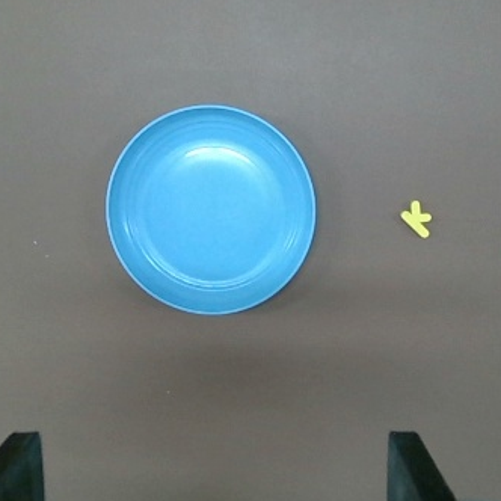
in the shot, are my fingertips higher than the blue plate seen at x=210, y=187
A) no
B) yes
A)
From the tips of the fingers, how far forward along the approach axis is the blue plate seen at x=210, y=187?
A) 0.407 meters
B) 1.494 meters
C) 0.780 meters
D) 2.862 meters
A)
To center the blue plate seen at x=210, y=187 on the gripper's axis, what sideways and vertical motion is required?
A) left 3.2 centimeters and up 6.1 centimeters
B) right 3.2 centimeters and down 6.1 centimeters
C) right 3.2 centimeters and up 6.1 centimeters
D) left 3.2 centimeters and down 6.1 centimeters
A)
